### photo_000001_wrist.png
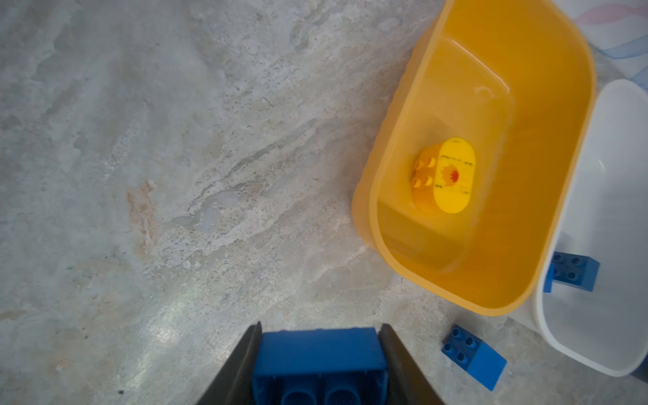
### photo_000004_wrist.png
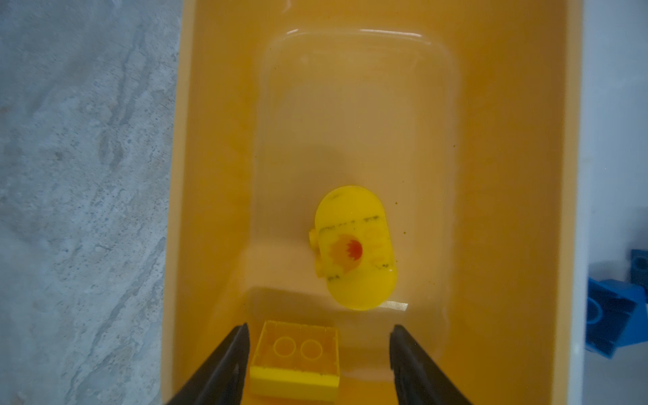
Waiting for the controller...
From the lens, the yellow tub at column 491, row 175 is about 0.12 m away.
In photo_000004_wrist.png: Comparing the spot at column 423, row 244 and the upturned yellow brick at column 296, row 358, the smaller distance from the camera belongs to the upturned yellow brick at column 296, row 358.
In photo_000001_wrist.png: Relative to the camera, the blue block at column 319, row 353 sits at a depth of 0.07 m.
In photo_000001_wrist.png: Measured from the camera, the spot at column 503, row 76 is 0.25 m away.
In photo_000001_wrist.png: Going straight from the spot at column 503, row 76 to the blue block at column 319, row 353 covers 0.32 m.
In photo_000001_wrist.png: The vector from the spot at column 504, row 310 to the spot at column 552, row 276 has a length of 0.14 m.
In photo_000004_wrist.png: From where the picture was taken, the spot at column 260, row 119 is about 0.15 m away.
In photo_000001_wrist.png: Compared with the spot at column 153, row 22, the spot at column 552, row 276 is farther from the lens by 0.07 m.
